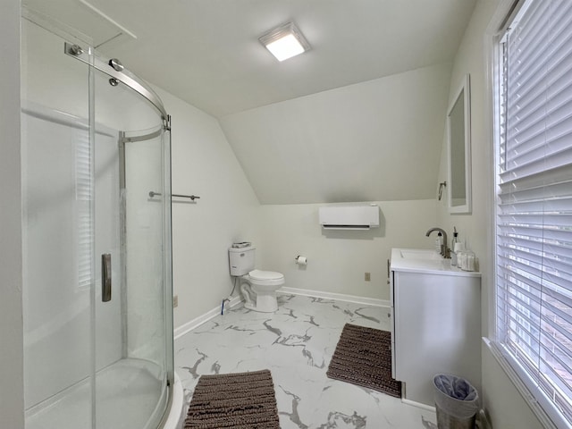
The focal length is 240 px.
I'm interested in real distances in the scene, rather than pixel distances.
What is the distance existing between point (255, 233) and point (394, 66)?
2.56 meters

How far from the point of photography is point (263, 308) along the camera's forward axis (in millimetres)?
2777

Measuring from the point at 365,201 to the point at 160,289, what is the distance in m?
2.47

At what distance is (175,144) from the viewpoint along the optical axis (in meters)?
2.27

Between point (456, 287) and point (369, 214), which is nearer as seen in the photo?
point (456, 287)

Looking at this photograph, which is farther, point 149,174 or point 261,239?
point 261,239

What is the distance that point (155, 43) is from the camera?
5.24 feet

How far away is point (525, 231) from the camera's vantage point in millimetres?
927

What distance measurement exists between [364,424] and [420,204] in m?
2.28

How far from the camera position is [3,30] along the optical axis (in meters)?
0.37

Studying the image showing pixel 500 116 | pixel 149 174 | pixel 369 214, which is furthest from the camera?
pixel 369 214

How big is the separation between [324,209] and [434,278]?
5.83 ft

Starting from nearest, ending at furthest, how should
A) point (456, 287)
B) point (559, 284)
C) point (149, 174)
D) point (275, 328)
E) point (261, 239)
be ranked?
point (559, 284)
point (456, 287)
point (149, 174)
point (275, 328)
point (261, 239)

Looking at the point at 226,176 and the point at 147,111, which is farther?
the point at 226,176

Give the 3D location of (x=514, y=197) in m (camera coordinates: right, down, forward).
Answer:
(0.96, -0.07, 1.00)

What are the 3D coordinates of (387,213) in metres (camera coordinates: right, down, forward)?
(1.26, -0.02, 2.96)

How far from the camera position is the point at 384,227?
2.97 m

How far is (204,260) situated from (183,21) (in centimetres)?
205

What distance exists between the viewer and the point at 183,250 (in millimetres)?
2354

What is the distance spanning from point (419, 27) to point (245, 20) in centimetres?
108

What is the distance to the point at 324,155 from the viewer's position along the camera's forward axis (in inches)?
108

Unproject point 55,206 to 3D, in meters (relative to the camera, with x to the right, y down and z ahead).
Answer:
(-1.34, -0.05, 1.39)

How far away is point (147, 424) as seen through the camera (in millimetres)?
1138
